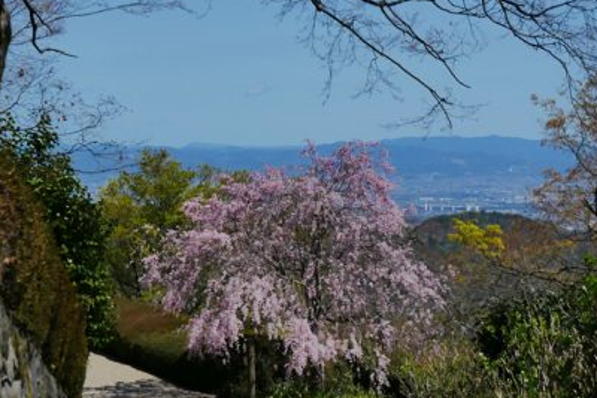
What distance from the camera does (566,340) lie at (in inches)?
341

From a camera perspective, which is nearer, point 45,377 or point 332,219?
point 45,377

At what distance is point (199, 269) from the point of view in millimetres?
15557

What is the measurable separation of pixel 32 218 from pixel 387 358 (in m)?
8.90

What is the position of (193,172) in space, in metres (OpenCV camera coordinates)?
(-3.15, -0.81, 28.32)

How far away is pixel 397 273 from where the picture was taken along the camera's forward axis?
15.7m

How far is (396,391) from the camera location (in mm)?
15149

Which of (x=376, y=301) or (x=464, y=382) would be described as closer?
(x=464, y=382)

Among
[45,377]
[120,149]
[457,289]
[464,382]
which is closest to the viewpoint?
[45,377]

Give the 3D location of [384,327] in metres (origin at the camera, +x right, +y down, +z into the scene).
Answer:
(1.39, 2.08, 15.51)

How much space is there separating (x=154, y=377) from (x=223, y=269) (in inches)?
153

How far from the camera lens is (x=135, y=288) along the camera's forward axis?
87.7 ft

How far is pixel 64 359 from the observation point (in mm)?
8836

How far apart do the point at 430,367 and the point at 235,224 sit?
21.5ft

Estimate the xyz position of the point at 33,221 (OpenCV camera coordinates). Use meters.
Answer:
(-2.10, 0.18, 7.49)

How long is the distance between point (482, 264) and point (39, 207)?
14.7 meters

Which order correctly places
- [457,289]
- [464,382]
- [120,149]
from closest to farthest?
[464,382], [120,149], [457,289]

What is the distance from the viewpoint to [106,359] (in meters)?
19.6

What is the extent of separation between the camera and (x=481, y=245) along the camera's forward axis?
73.6 feet

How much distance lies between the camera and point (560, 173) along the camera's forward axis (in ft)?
63.0

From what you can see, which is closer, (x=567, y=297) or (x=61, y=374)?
(x=61, y=374)

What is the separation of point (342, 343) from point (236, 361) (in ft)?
7.16

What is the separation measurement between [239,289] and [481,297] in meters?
4.91
